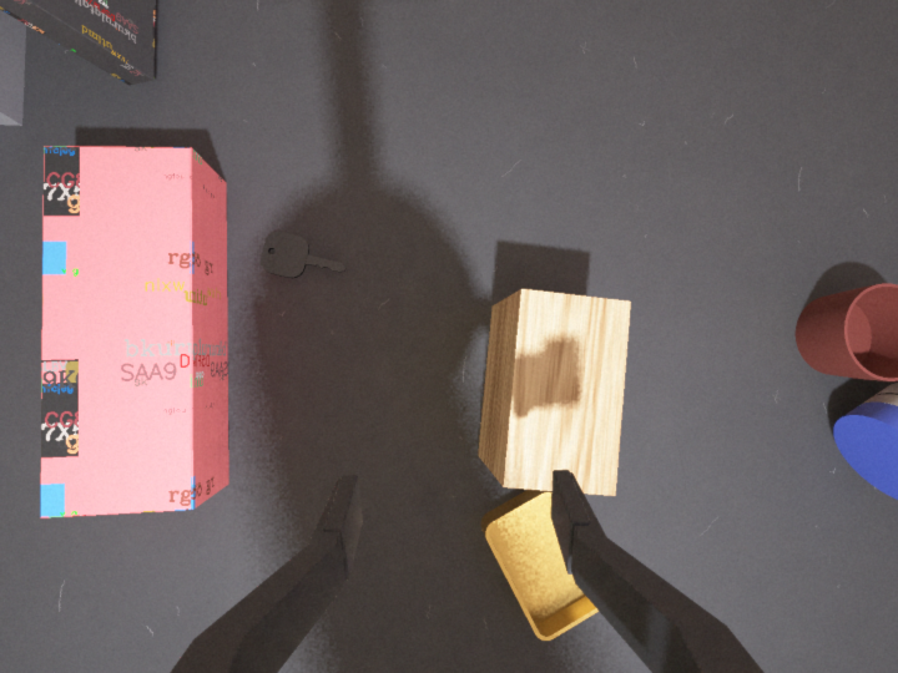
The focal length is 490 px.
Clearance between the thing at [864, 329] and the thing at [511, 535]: 7.2 in
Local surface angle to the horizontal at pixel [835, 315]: 87°
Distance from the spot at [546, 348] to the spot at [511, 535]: 5.1 in
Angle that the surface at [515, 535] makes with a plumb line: 90°
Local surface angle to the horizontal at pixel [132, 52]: 68°
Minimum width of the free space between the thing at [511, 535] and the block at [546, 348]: 0.6 in
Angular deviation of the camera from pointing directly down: 6°
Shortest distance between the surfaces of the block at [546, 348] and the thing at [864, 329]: 5.7 in
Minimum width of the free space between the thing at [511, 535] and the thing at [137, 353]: 5.8 in
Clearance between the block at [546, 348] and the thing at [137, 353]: 5.6 in
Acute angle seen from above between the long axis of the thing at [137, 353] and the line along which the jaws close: 90°
